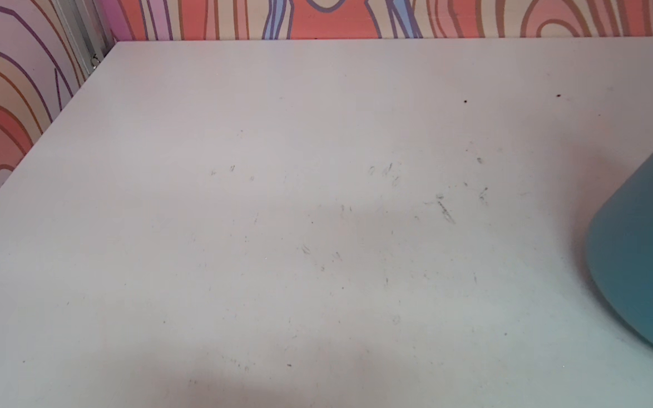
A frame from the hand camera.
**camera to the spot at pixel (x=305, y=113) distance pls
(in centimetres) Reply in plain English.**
Seen from the camera, the spot at pixel (x=305, y=113) lies at a depth of 30.7 centimetres.

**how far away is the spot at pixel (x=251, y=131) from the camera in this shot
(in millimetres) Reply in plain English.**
The distance between the lens and the spot at pixel (x=251, y=131) is 289 millimetres.

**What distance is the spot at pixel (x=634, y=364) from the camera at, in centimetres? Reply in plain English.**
In camera coordinates, the spot at pixel (x=634, y=364) has a depth of 18.7 centimetres.

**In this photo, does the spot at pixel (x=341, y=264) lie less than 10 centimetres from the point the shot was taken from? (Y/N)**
N

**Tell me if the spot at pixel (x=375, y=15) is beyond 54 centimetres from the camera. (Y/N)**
N

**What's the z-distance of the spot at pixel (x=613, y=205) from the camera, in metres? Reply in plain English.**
The camera is separated from the spot at pixel (x=613, y=205) by 0.206 metres.

